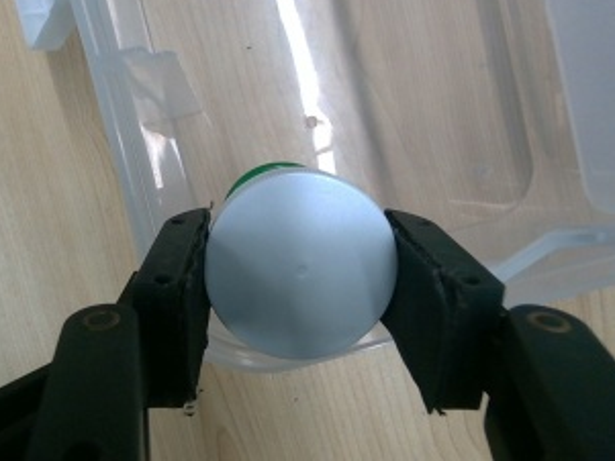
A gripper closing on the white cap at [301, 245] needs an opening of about 0.038 metres.
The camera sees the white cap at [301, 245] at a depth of 0.086 metres.
